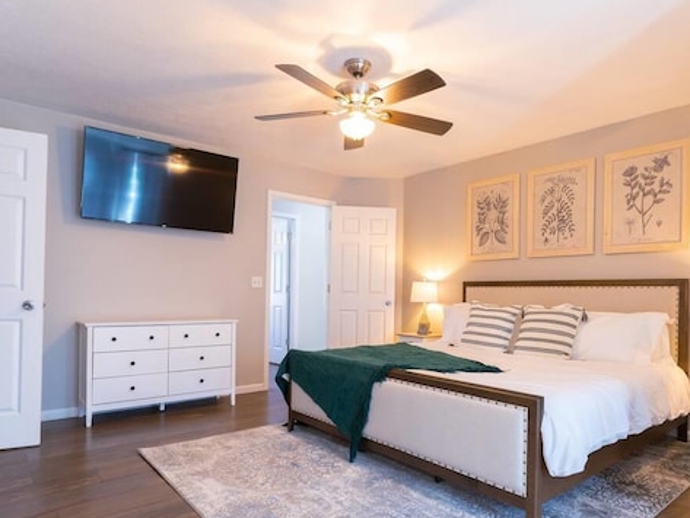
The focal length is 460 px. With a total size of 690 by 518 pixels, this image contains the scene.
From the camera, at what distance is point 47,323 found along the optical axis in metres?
3.96

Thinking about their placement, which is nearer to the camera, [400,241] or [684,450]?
[684,450]

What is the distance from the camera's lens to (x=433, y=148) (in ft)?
15.4

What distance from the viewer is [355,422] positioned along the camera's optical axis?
9.52ft

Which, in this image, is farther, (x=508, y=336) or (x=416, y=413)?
(x=508, y=336)

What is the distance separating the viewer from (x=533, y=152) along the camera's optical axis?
449cm

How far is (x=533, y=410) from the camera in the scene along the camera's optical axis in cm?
198

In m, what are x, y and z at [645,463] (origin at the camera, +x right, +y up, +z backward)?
(1.95, -1.33, -2.85)

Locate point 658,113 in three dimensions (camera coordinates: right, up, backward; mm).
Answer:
(2508, 1159, -3632)

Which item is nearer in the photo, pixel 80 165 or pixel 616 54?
pixel 616 54

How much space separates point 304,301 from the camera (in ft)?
22.4

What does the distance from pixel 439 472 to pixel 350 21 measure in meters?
2.44

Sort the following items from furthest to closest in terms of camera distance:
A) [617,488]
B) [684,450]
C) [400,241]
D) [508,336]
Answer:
[400,241]
[508,336]
[684,450]
[617,488]

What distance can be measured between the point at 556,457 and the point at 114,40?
3.24 meters

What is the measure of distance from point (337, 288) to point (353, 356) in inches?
91.4

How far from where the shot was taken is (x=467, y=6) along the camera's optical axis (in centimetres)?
237

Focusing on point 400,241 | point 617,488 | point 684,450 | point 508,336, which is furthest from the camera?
point 400,241

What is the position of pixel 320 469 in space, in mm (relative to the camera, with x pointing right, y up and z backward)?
(-147, -1287, -2785)

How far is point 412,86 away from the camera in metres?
2.63

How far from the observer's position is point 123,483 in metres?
2.62

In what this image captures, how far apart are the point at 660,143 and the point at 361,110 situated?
8.09ft

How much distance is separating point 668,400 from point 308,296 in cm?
475

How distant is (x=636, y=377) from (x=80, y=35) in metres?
3.85
